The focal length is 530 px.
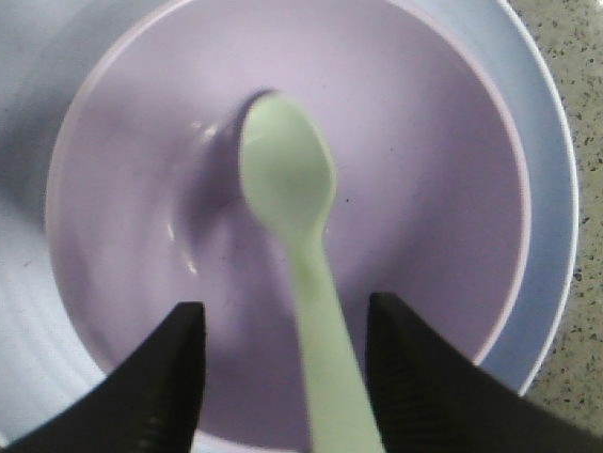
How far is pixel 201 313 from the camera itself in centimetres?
10.9

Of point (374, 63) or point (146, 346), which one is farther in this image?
point (374, 63)

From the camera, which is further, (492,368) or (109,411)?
(492,368)

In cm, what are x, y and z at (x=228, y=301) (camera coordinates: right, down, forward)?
(-2.5, 2.6, 18.3)

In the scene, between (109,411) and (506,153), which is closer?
(109,411)

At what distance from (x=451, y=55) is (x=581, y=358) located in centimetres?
13.5

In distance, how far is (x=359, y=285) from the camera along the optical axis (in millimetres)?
190

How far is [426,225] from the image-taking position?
188 mm

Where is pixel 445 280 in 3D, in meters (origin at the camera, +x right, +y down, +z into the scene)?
(0.047, 0.017, 0.175)

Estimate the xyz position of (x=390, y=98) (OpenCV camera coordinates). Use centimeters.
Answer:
(3.1, -4.5, 18.4)

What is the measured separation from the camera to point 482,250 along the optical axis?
169 millimetres

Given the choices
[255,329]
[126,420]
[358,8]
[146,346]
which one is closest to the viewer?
[126,420]

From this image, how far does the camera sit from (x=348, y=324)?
18.4 centimetres

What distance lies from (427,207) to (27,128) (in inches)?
5.45

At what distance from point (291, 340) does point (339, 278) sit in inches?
1.09

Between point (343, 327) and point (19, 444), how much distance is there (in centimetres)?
11.5

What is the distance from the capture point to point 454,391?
81 millimetres

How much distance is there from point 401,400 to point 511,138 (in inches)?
3.86

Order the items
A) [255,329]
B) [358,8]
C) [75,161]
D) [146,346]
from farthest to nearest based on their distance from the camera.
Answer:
[255,329]
[358,8]
[75,161]
[146,346]

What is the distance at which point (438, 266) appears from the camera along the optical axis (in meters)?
0.179

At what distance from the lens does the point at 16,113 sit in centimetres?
16.9

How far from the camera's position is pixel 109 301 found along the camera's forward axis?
5.67 inches

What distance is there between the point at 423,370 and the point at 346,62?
120 mm
